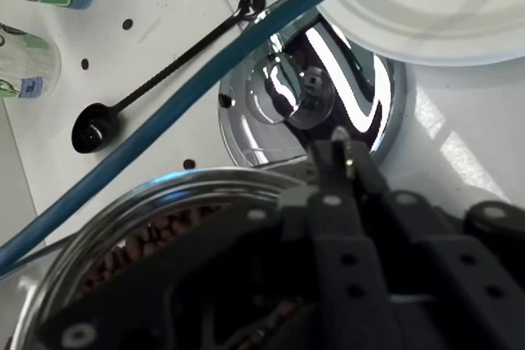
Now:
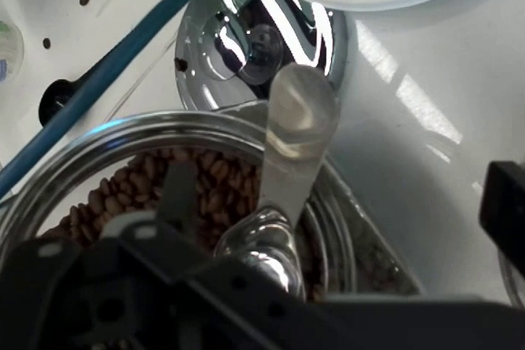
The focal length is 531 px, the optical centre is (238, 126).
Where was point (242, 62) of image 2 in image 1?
[293, 108]
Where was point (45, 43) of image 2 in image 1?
[84, 64]
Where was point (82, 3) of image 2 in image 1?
[125, 27]
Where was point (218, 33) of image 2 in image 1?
[268, 74]
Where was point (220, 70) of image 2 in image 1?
[268, 112]
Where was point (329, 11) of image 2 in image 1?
[388, 61]
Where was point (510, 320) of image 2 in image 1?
on the gripper
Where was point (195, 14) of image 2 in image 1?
hidden
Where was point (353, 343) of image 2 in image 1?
on the gripper
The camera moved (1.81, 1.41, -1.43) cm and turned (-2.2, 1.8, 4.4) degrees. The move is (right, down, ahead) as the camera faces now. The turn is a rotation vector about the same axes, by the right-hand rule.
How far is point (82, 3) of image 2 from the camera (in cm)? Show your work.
Same point in image 1: (125, 27)
Lens distortion: small
Corrected for the turn = (125, 27) rotated by (2.2, -1.8, -4.4) degrees = (98, 15)
Disparity in x = 98 - 82 = 16 px
Pixels from centre = 98 - 238 = -140 px
Depth = (focal length * move right - pixels from centre * move ahead) / disparity = (531 * 1.81 - (-140) * (-1.43)) / 16 = (961.11 - 200.2) / 16 = 760.91 / 16 = 47.6 cm
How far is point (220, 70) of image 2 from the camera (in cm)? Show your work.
Same point in image 1: (268, 112)
Lens distortion: small
Corrected for the turn = (268, 112) rotated by (2.2, -1.8, -4.4) degrees = (249, 90)
Disparity in x = 249 - 220 = 29 px
Pixels from centre = 249 - 238 = 11 px
Depth = (focal length * move right - pixels from centre * move ahead) / disparity = (531 * 1.81 - 11 * (-1.43)) / 29 = (961.11 - (-15.73)) / 29 = 976.84 / 29 = 33.7 cm
